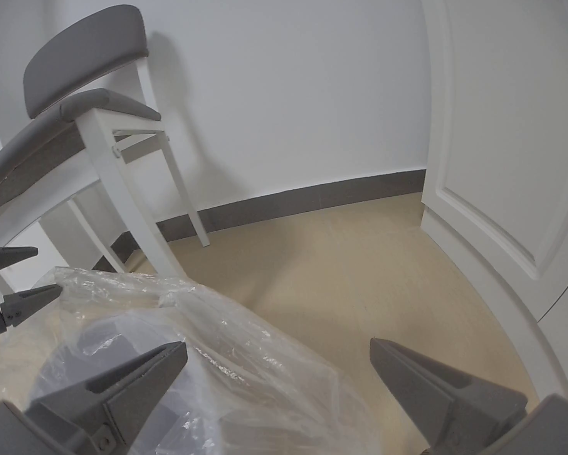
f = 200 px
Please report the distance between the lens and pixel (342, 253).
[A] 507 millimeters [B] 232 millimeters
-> A
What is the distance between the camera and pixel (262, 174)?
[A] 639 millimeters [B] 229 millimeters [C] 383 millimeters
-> A
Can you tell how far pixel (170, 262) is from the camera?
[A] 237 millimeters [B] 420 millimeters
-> A
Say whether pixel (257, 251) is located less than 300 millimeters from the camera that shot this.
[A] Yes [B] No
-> B
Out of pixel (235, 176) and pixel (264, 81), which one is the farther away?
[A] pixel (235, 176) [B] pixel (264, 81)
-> A
